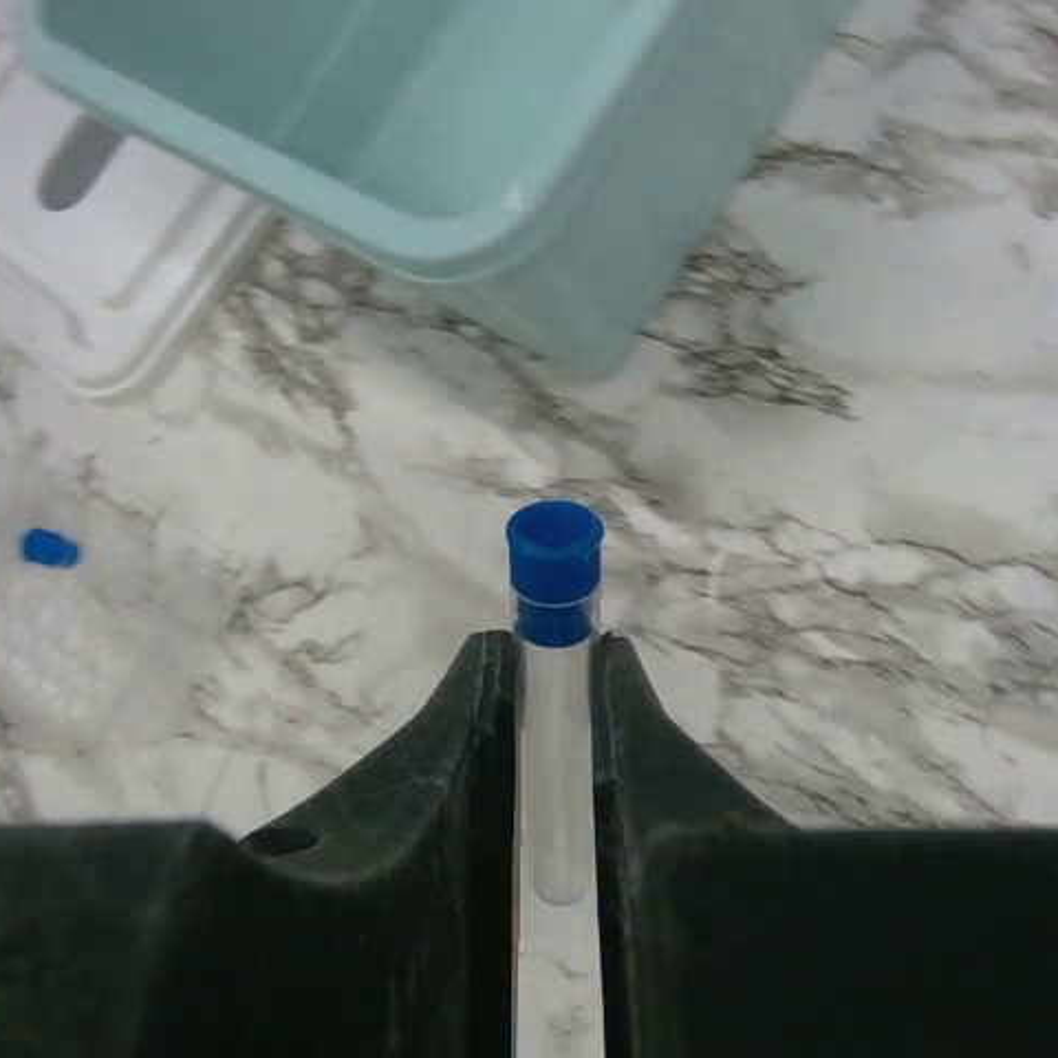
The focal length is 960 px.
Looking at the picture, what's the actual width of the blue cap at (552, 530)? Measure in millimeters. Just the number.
12
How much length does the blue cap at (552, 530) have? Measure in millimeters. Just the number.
20
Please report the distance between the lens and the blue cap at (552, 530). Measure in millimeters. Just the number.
128
